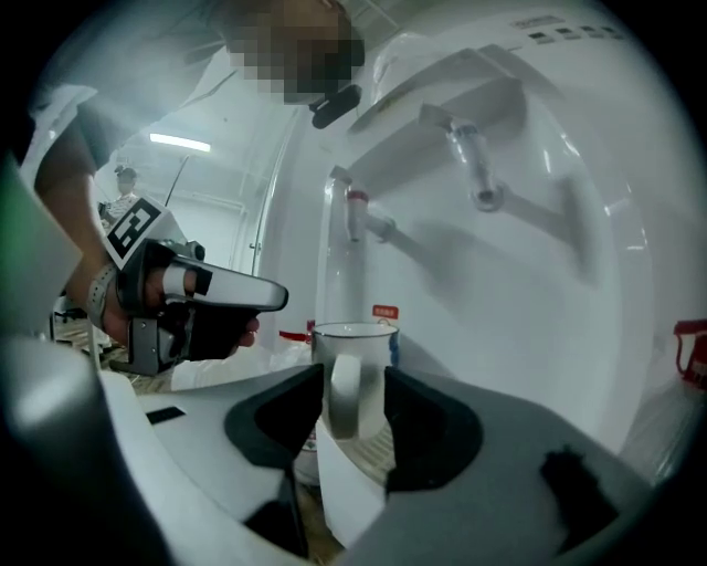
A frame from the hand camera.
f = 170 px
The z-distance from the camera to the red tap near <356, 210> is 6 inches.
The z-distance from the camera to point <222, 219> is 125 inches.
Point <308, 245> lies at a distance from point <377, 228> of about 20 inches.
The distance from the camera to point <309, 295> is 24 inches.
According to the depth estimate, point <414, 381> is 3 inches from the camera.
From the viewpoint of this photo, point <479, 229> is 4 inches away.
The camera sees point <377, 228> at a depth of 7 inches.
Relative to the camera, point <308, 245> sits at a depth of 25 inches.
